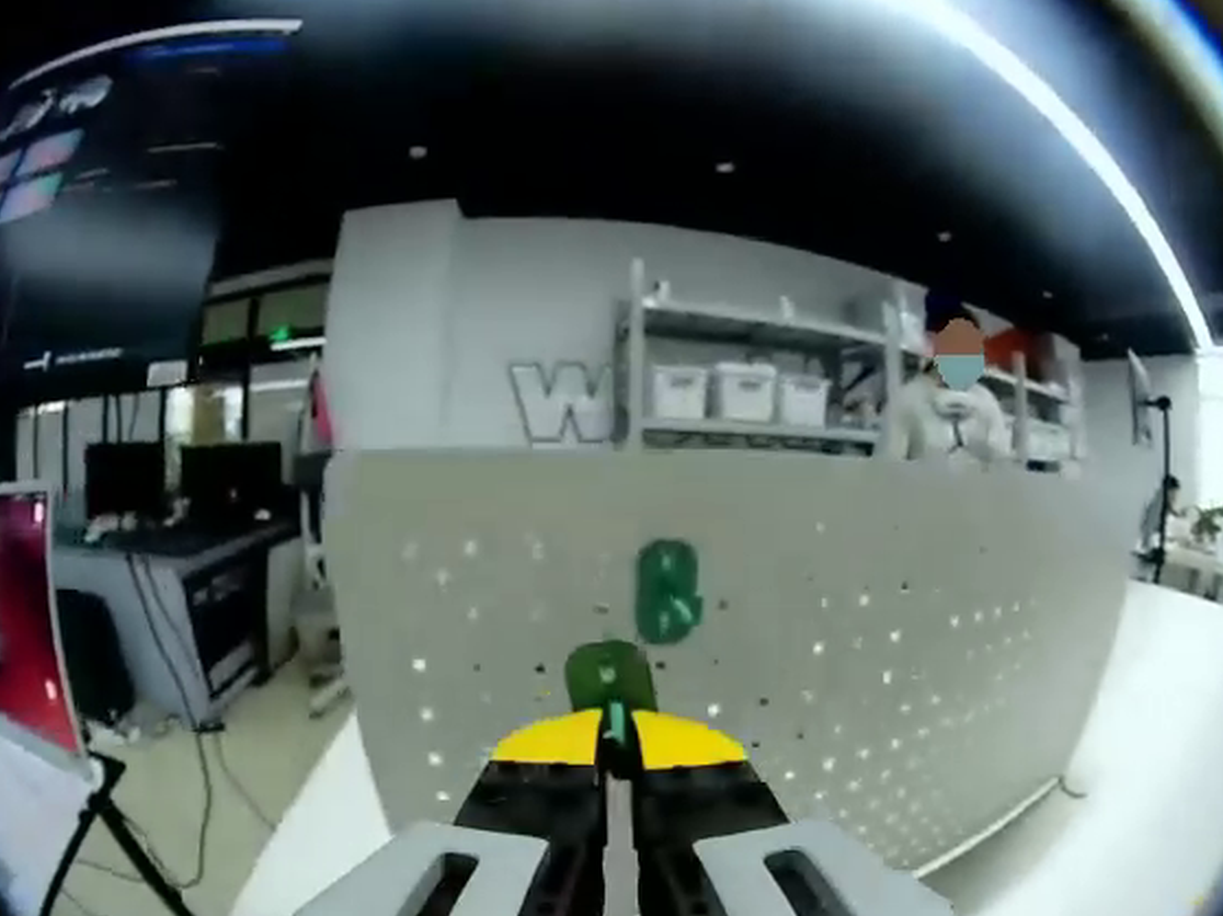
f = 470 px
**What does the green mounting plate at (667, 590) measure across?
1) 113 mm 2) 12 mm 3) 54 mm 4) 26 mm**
4) 26 mm

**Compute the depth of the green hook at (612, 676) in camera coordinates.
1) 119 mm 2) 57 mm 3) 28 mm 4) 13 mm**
1) 119 mm

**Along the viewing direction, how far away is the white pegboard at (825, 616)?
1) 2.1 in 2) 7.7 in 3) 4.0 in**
2) 7.7 in

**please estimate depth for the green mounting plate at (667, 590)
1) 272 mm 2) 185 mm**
2) 185 mm

